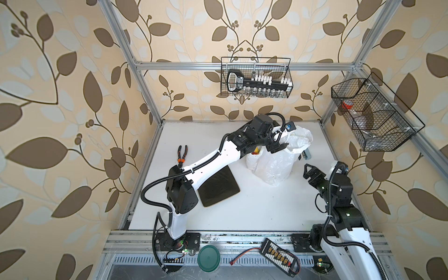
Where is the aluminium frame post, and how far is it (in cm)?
(113, 18), 76.8 cm
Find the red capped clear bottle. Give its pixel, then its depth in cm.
(347, 104), 89.4 cm
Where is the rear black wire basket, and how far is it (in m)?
(272, 81), 0.830 m
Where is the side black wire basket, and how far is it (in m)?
(379, 122), 0.748 m
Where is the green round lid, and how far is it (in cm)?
(208, 256), 63.1 cm
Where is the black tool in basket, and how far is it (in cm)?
(236, 82), 86.7 cm
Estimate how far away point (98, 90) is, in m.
0.721
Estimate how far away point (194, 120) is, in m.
1.254
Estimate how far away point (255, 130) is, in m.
0.571
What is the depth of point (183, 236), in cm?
66.0
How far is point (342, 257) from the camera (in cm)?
56.9
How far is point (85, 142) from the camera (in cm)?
65.0
